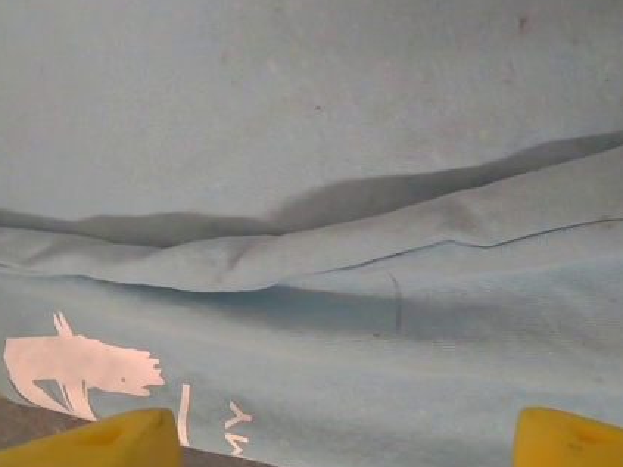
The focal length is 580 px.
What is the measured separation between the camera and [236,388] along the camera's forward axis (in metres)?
0.237

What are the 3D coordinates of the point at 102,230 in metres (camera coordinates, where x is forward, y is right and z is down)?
(0.251, -0.089, -0.001)

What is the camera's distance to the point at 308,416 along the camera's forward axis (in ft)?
0.710

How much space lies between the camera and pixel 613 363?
5.65 inches

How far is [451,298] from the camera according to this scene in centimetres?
16.5

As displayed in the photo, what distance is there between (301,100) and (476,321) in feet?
0.270

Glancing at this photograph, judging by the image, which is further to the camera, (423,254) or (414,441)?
(414,441)

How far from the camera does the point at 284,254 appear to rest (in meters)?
0.180

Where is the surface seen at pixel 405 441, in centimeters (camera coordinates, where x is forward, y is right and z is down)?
(19.4, 3.2, 7.0)

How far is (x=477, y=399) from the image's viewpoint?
0.172 meters

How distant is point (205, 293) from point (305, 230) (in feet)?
0.183

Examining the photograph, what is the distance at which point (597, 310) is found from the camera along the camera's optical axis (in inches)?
5.57

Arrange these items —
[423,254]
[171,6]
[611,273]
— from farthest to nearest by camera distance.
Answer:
[171,6], [423,254], [611,273]

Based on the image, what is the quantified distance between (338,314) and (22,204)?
7.00 inches

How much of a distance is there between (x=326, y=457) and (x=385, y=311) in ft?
0.240

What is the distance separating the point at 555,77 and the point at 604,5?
1.8 centimetres

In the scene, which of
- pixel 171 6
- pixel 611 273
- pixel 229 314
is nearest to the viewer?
pixel 611 273

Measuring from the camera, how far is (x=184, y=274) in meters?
0.210

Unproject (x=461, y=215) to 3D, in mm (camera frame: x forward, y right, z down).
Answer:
(152, 40, -5)

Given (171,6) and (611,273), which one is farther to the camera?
(171,6)

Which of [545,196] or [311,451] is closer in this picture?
[545,196]

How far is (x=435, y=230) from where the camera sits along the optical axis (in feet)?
0.515

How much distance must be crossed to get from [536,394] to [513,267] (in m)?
0.039
